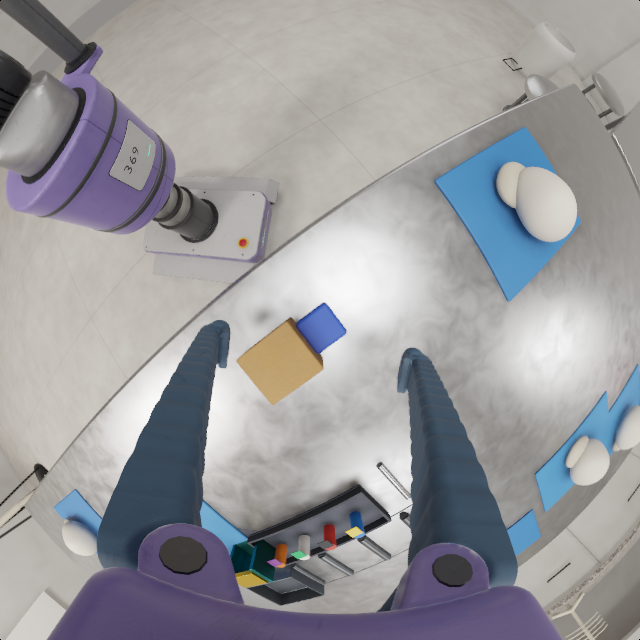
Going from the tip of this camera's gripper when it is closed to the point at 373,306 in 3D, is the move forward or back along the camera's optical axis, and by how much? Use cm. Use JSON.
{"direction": "forward", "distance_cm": 15.5}

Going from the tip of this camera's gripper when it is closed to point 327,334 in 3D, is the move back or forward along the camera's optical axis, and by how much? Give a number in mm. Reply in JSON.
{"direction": "forward", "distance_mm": 113}

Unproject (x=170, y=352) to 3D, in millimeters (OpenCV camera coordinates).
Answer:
(-283, 62, 460)

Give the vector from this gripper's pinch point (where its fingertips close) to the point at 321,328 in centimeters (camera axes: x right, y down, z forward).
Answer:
(0.8, -2.6, 11.2)

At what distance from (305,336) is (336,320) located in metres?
0.05

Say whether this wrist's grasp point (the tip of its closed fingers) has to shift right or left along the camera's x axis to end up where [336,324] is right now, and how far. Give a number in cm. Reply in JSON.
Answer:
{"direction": "right", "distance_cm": 3.0}

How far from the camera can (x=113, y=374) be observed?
133.3 centimetres

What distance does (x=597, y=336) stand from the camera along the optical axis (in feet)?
1.54

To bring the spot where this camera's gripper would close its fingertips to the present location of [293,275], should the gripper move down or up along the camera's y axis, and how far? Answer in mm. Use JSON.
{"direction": "up", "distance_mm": 113}

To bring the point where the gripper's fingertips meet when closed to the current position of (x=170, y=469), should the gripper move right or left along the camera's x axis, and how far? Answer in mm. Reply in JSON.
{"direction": "left", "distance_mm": 37}

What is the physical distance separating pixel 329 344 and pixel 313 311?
0.184 ft

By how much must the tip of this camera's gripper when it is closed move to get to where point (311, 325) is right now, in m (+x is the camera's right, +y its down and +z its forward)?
(-0.007, -0.031, 0.111)

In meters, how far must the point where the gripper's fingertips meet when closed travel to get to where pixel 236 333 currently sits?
0.21

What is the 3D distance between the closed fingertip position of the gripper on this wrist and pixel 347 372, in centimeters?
18.2

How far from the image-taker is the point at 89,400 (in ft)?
4.44

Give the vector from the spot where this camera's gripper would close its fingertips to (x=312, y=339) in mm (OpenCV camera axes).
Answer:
(-6, -9, 114)

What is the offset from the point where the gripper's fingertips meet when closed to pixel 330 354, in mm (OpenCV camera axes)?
(23, 20, 163)

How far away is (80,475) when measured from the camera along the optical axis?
49.9 centimetres

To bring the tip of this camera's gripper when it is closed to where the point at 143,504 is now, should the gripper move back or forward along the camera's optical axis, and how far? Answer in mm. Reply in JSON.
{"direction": "back", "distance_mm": 256}

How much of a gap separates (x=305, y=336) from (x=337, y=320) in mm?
54
